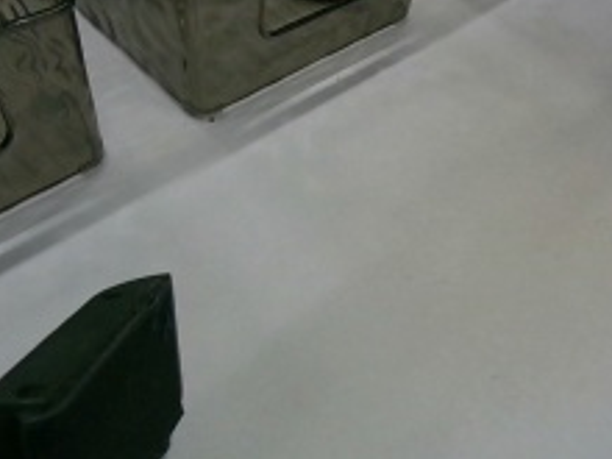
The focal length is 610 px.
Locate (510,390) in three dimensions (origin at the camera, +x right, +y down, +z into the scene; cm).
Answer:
(7.8, 6.2, 22.1)

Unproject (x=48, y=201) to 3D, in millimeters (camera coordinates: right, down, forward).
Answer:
(-102, -11, 250)

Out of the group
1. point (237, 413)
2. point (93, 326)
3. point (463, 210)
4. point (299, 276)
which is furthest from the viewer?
point (463, 210)

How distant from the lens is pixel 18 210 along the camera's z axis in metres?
0.246

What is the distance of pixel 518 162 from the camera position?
293 mm

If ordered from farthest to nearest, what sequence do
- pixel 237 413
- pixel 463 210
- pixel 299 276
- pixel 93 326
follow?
pixel 463 210
pixel 299 276
pixel 237 413
pixel 93 326

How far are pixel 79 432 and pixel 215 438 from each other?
0.140m

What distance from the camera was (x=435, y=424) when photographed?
211mm

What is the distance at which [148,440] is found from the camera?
0.088m

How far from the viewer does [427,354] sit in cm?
22.7

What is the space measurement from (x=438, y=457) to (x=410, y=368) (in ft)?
0.112

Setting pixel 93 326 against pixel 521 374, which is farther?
pixel 521 374

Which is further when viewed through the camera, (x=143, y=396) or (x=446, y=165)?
(x=446, y=165)

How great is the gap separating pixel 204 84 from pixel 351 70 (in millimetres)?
84

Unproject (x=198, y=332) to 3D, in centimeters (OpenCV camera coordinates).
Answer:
(-3.9, 3.8, 22.4)

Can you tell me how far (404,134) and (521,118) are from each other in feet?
0.224

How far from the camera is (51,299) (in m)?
0.225

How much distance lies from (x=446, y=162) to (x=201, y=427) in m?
0.165

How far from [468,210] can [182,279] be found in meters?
0.129

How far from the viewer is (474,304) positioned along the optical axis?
242 mm

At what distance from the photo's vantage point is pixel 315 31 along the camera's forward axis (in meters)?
0.295

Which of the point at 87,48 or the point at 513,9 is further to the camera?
the point at 513,9

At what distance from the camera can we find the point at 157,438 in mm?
91
